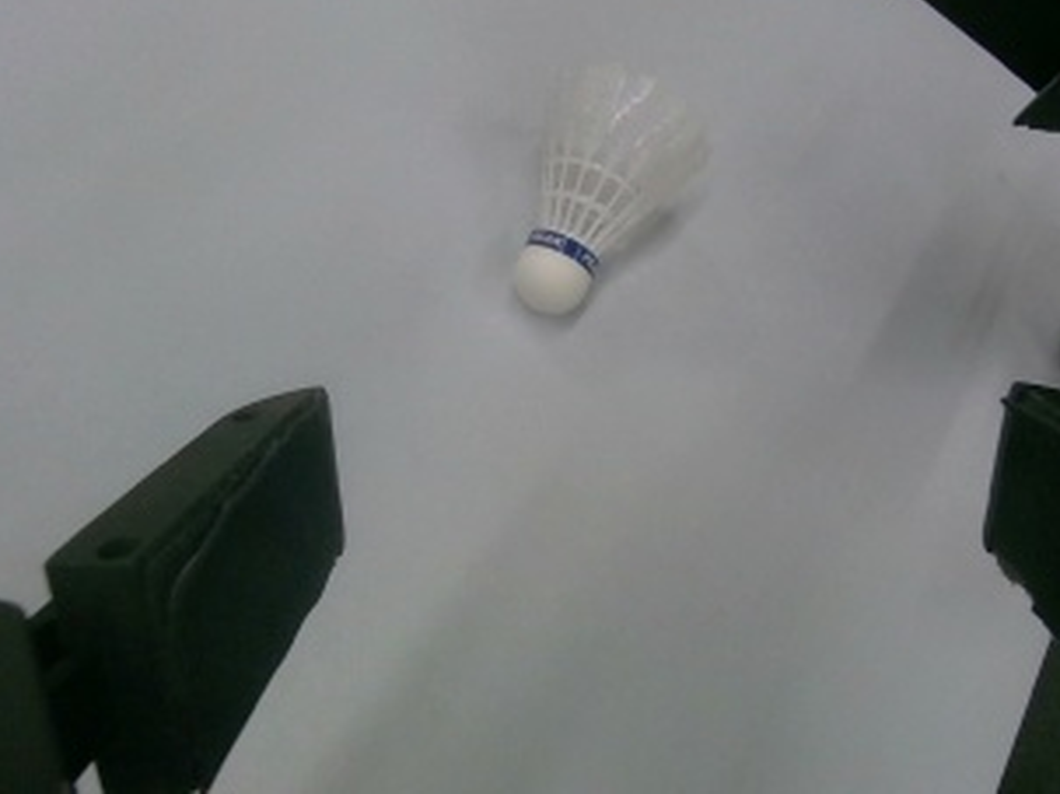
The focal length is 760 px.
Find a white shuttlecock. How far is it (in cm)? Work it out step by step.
Location: (627, 138)
Edge pixels: (526, 246), (664, 93)
Apparent span = sqrt((664 - 526)^2 + (246 - 93)^2) = 206 px
Actual span ≈ 6.8 cm
Depth = focal length * actual span / apparent span = 760 * 6.8 / 206 = 25.1 cm
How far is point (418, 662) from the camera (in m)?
0.210
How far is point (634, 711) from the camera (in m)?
0.223
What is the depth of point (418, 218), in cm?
26.8
